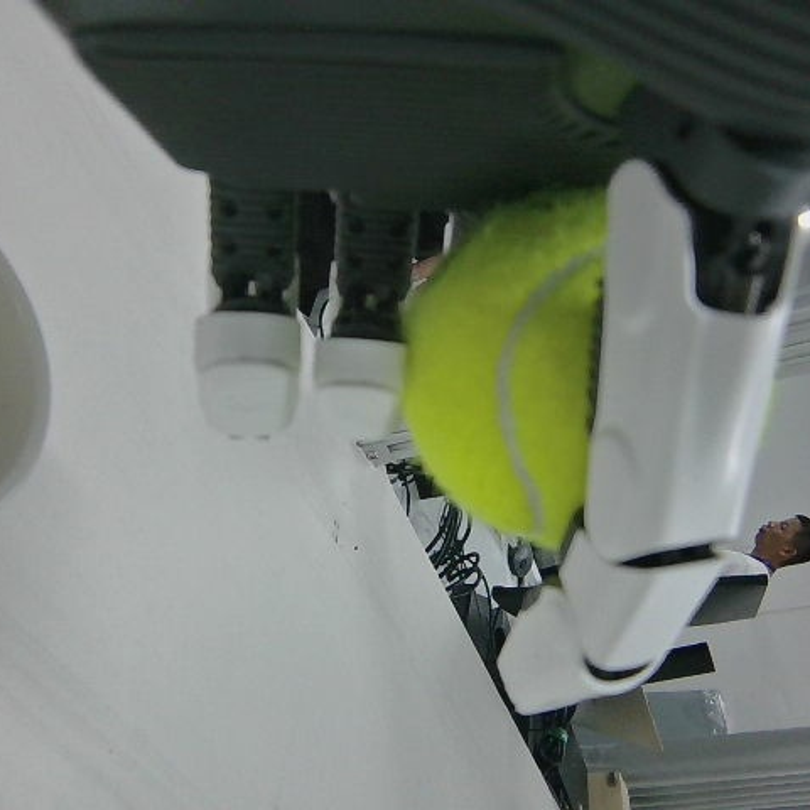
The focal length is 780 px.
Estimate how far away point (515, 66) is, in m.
0.078
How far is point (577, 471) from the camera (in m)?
0.115
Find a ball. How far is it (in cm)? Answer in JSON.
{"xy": [513, 405], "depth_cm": 11.5}
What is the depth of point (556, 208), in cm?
10.7
